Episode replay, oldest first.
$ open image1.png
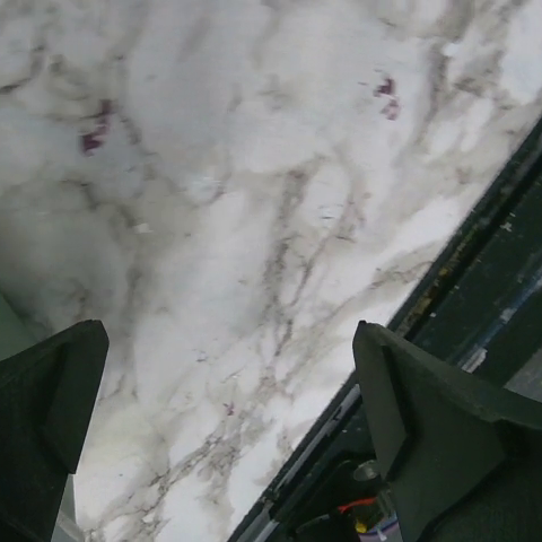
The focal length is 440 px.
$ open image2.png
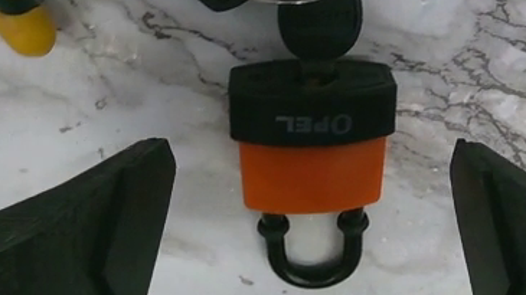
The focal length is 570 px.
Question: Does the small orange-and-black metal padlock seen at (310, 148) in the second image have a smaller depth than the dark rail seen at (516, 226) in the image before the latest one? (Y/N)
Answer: Y.

